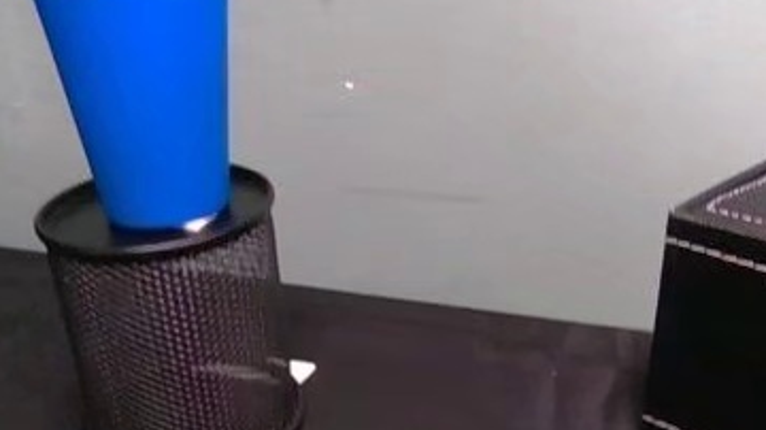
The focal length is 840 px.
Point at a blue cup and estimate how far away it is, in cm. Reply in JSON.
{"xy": [137, 32], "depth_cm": 24.9}
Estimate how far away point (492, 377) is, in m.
0.366
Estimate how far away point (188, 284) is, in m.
0.275
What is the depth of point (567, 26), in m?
0.603
